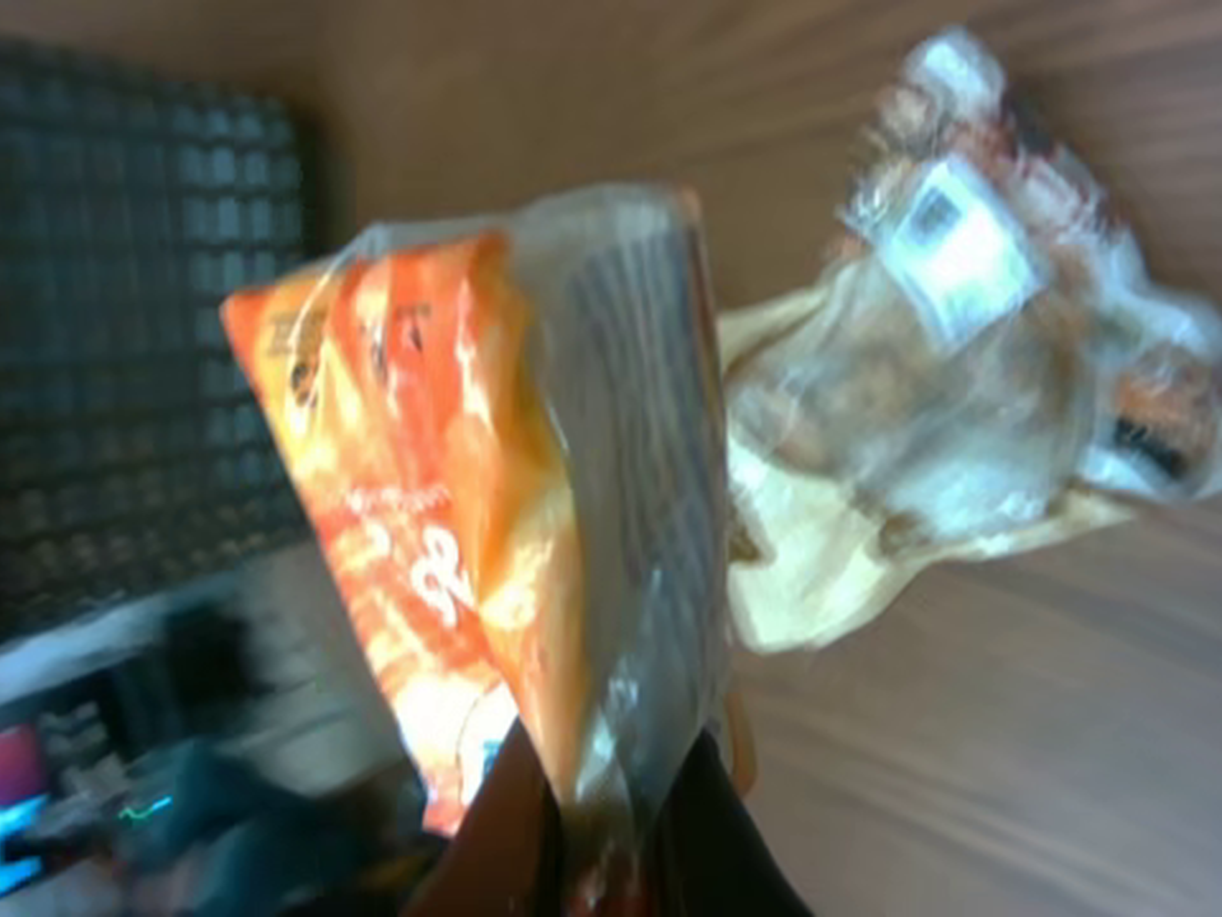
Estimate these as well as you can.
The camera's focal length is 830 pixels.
Query: How far should the jaws open to grab the barcode label near (955, 253)?
[1] 0.04 m [2] 0.08 m
Result: 1
